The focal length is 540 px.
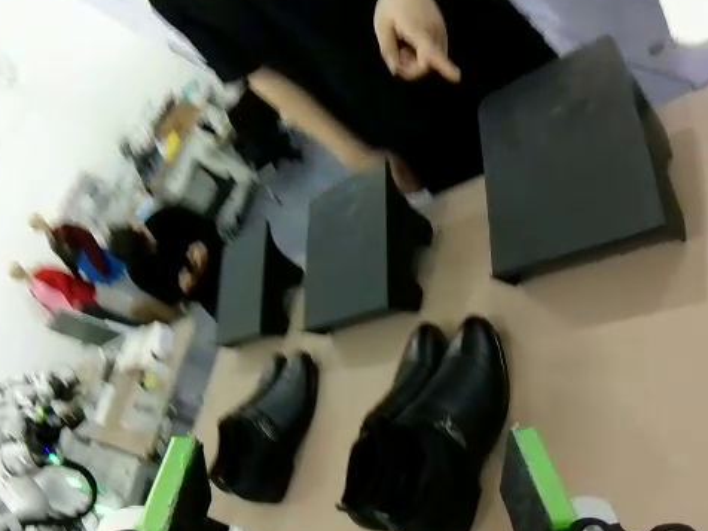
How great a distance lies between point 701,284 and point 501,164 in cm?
27.7

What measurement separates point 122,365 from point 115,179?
147.64 inches

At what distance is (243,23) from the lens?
80.5cm

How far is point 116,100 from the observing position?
17.126 ft

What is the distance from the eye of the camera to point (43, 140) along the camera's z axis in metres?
5.181

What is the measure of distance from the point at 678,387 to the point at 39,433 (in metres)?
1.139

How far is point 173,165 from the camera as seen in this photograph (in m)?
4.242

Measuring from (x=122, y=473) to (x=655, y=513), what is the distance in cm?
219.0

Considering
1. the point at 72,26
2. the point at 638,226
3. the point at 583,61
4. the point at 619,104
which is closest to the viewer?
the point at 638,226

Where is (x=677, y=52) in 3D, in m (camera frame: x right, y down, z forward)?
(1.165, -0.780, 1.591)

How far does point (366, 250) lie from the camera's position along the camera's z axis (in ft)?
2.632

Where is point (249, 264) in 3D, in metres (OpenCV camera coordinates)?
(-0.222, -0.004, 1.126)

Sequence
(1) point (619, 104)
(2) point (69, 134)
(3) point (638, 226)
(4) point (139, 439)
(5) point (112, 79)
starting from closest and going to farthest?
(3) point (638, 226) → (1) point (619, 104) → (4) point (139, 439) → (5) point (112, 79) → (2) point (69, 134)

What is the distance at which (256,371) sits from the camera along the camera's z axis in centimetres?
108.9

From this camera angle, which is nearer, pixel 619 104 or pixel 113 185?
pixel 619 104

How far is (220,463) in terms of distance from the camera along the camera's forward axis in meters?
0.826

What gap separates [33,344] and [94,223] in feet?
5.080

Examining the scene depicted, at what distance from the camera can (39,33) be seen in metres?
4.346

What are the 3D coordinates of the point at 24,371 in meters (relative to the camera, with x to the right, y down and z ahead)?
(-3.050, 0.944, 4.260)

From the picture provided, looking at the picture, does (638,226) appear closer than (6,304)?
Yes

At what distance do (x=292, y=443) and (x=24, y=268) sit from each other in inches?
193.82

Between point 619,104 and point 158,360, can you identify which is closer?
point 619,104

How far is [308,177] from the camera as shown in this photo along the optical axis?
3.950 m
